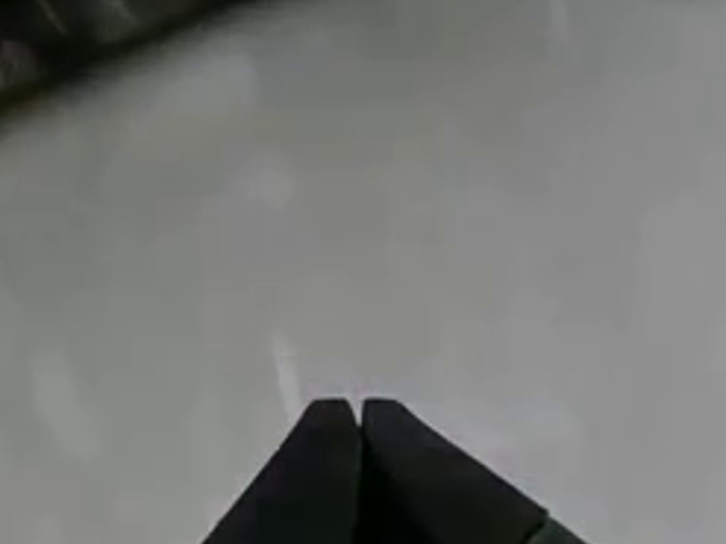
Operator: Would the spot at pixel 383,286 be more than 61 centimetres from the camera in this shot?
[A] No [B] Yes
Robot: A
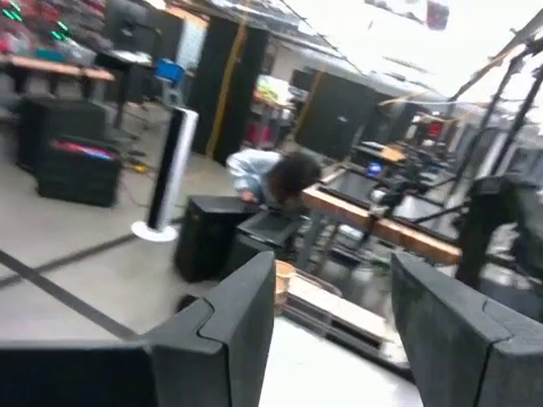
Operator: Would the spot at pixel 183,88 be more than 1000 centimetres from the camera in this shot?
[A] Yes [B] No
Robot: B
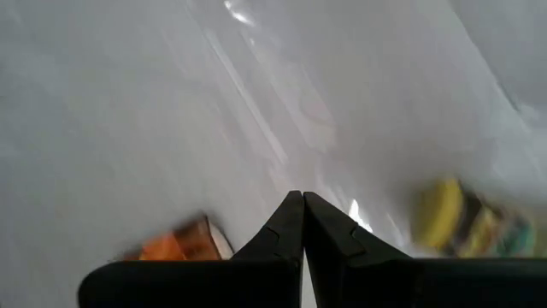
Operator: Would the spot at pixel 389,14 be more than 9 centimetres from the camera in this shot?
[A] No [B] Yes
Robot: B
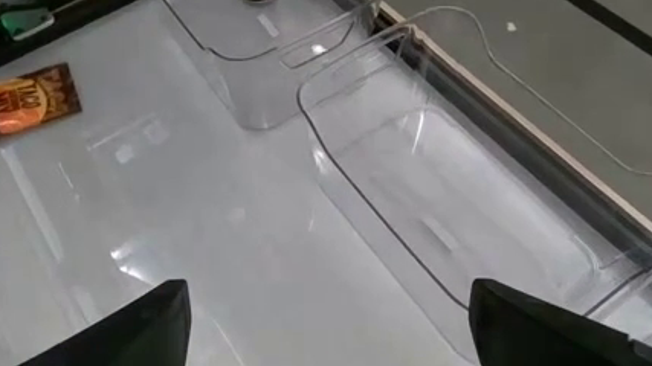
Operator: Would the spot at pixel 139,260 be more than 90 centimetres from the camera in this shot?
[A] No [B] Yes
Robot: A
